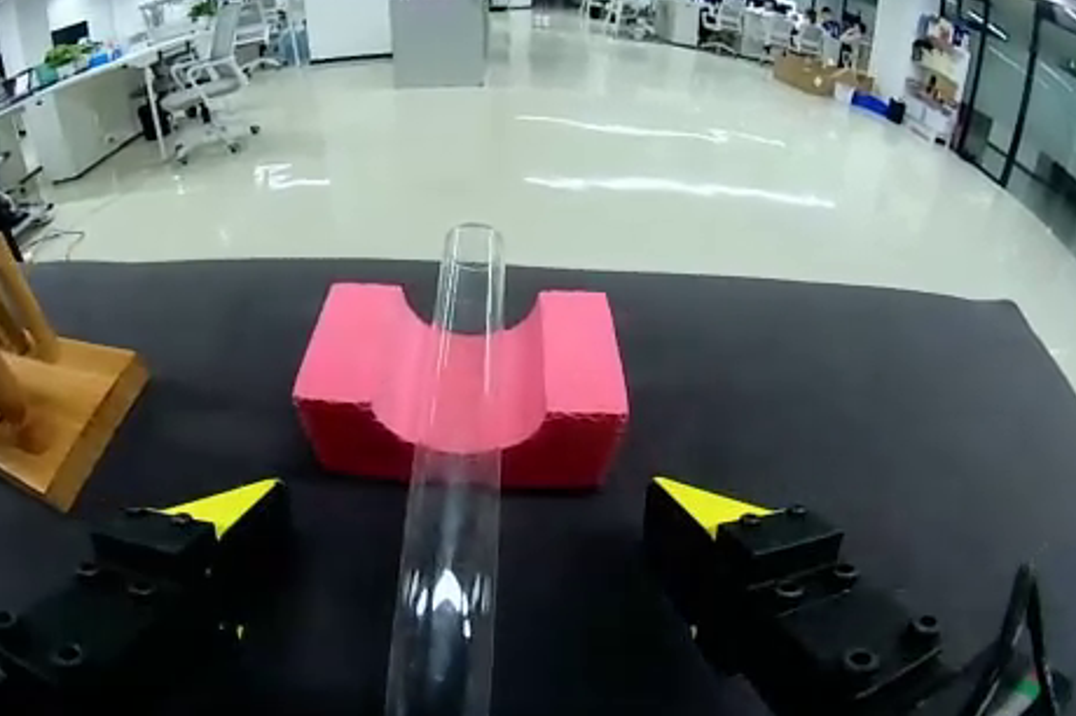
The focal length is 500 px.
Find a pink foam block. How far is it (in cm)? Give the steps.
Position in the image: (555, 422)
Opposite edges: (298, 380), (625, 393)
Span in the image = sqrt((625 - 298)^2 + (393 - 380)^2) = 327 px
Actual span ≈ 7.9 cm
Depth = focal length * actual span / span in the image = 500 * 7.9 / 327 = 12.1 cm
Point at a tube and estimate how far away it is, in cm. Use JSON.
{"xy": [436, 703], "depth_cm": 7.5}
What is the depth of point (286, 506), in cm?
11.4
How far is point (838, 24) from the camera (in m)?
4.134
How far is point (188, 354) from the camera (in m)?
0.171
